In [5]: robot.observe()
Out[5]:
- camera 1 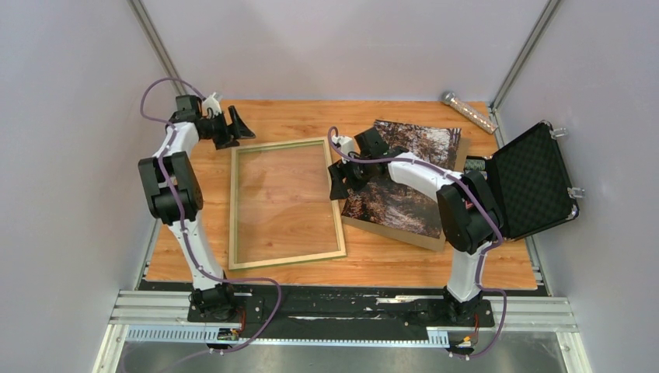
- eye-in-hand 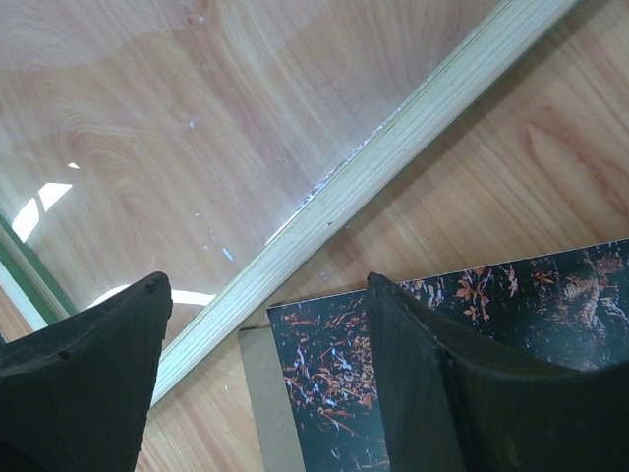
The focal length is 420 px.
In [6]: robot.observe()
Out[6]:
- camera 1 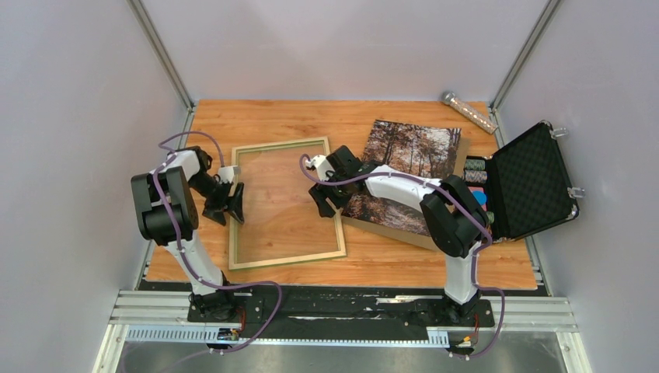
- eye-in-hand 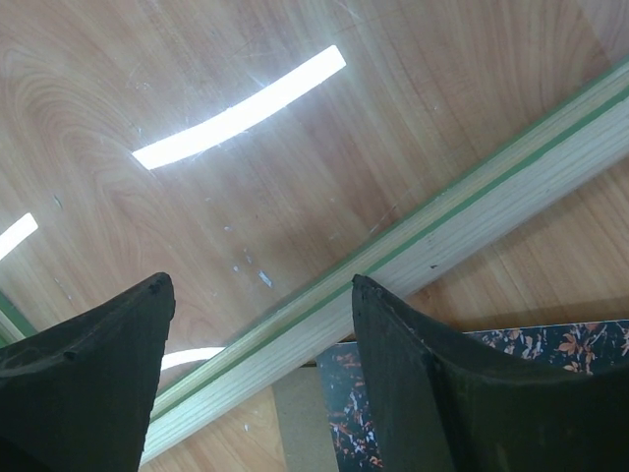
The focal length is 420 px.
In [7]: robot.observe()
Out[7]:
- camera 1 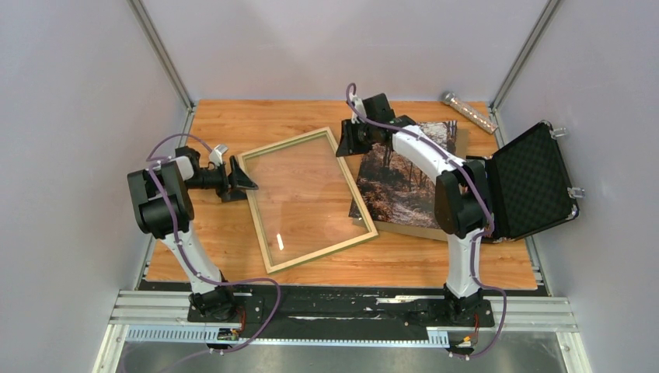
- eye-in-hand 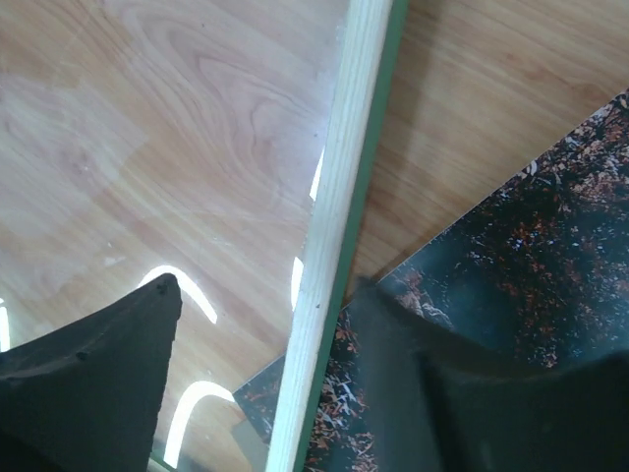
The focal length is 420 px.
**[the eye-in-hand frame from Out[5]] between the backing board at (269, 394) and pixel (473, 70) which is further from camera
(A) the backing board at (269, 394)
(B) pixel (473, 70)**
A

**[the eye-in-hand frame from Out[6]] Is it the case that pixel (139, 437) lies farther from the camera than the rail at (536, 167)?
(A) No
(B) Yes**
A

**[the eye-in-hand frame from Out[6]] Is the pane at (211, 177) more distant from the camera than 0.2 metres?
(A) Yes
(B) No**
B

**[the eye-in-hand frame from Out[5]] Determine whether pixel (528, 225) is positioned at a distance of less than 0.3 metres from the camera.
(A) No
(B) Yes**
B

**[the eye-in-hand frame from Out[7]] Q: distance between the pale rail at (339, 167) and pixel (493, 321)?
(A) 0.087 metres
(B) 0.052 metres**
A

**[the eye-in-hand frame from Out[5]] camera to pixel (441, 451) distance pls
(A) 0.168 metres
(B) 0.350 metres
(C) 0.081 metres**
C

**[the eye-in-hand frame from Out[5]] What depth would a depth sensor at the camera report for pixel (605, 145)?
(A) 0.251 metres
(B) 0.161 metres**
B

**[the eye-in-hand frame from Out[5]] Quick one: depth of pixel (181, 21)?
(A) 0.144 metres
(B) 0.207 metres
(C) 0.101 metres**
B

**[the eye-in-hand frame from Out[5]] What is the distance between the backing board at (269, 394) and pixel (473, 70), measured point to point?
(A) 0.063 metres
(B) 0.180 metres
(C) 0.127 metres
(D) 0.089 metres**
B

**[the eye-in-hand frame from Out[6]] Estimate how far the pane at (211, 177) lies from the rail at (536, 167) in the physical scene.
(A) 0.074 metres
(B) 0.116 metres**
B

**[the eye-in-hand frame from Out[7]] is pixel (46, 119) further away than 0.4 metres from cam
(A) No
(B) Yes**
A

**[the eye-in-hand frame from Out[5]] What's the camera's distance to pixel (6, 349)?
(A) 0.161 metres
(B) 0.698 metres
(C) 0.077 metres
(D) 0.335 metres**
C

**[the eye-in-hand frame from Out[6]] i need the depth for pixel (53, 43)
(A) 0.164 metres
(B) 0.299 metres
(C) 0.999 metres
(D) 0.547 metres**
A

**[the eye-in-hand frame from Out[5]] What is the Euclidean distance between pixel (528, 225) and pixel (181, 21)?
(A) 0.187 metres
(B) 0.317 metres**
A

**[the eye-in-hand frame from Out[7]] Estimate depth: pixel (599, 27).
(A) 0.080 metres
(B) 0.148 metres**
B

